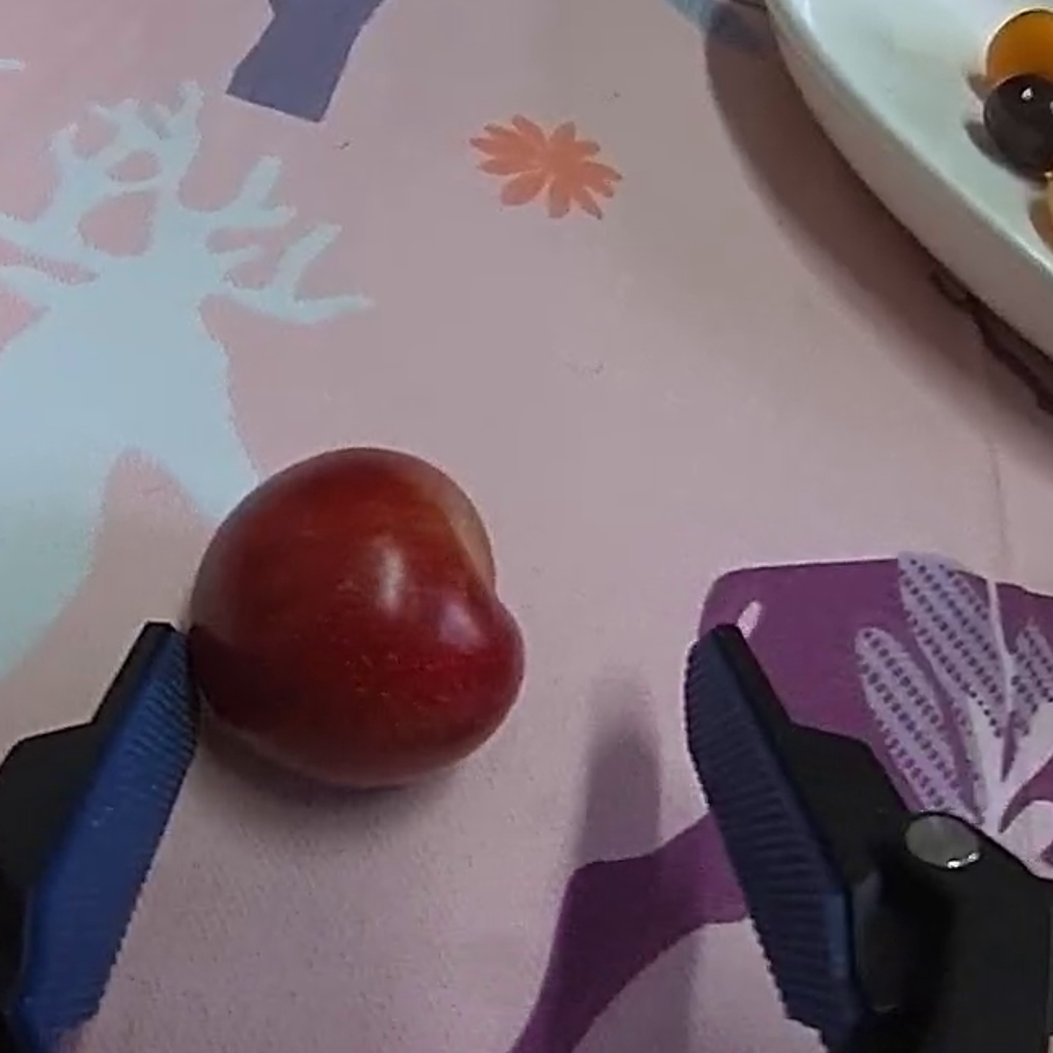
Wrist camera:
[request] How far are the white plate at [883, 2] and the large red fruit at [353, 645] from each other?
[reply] 29.0 cm
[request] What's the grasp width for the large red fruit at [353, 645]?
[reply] 3.8 cm
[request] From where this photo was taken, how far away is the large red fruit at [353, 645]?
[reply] 10.4 cm
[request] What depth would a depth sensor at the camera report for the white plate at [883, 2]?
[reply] 29.0 cm
